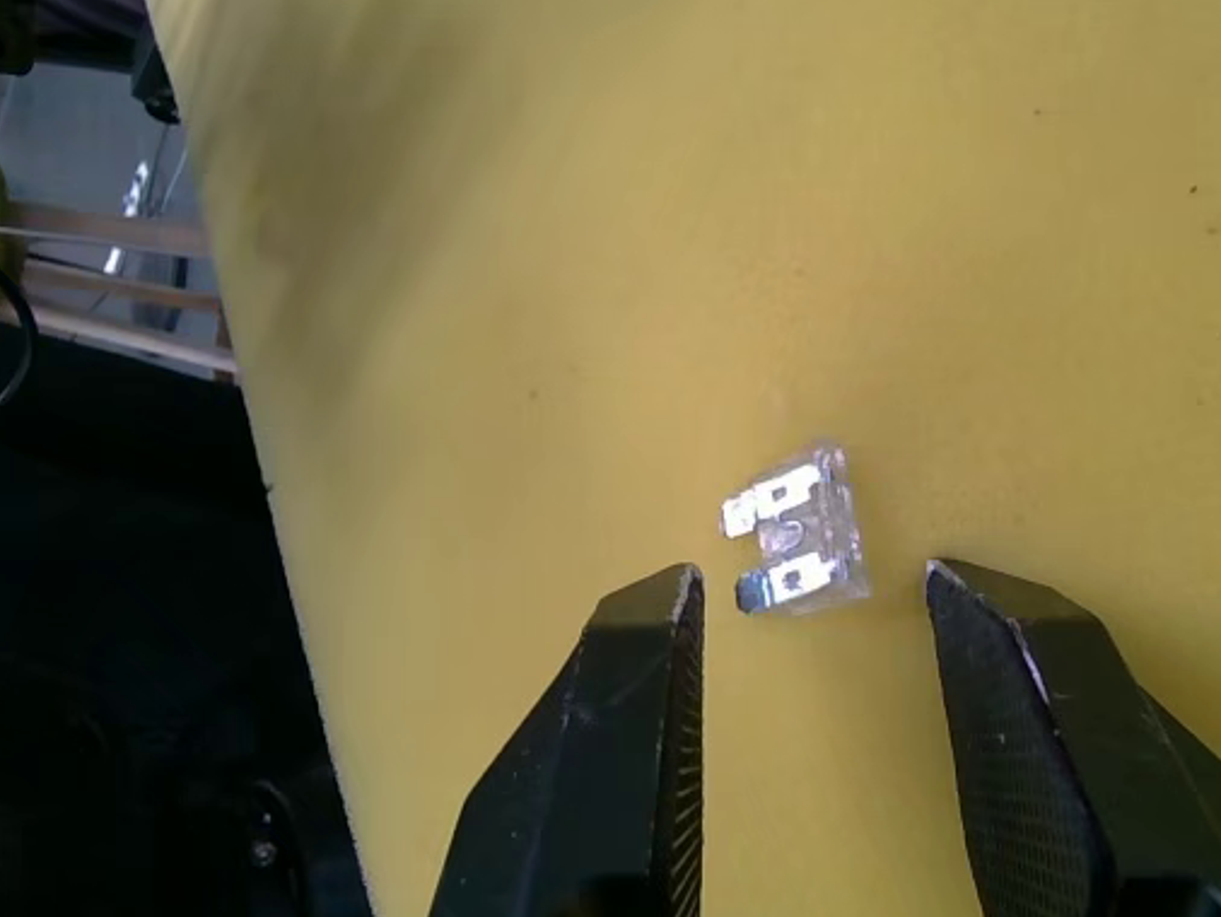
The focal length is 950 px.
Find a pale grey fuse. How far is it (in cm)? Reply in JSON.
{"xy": [795, 539], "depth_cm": 11.4}
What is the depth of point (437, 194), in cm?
19.5
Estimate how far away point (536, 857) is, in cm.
6.0
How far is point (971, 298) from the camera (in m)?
0.11
